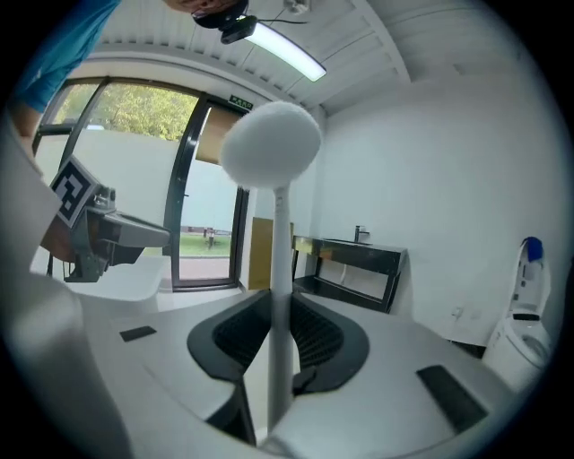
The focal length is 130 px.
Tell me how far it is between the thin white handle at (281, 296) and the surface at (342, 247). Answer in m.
1.011
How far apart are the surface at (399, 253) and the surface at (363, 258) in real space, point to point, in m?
0.242
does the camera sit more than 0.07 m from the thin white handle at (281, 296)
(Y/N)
Y
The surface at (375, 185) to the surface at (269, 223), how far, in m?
1.304
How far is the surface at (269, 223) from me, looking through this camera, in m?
1.705
